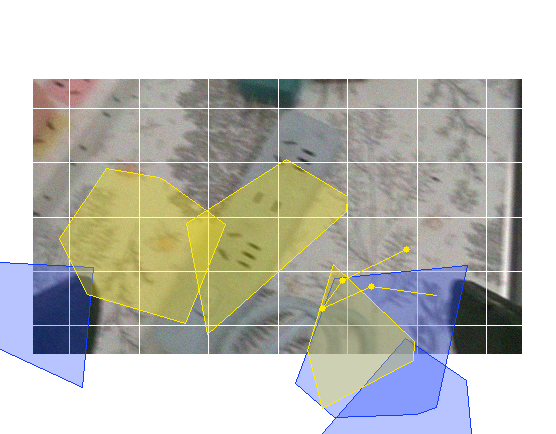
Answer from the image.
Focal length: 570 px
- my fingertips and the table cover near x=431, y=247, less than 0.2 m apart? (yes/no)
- No
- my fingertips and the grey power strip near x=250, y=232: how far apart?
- 0.204 m
